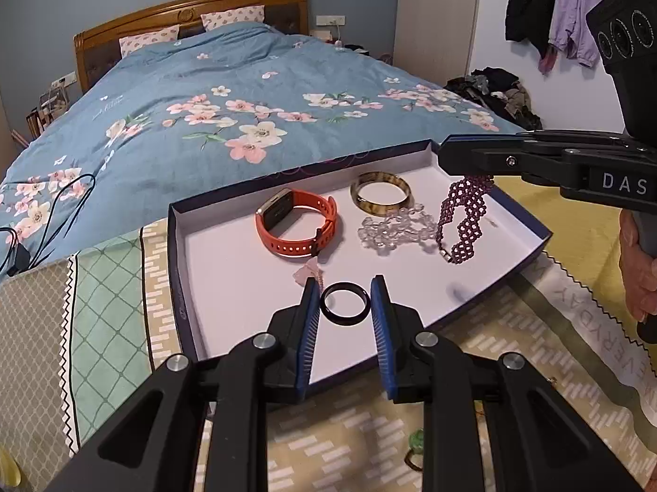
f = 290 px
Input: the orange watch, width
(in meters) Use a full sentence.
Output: Measured across, the orange watch comes to 0.07 meters.
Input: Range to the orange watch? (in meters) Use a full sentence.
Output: Looking through the camera, the orange watch is about 0.24 meters away.
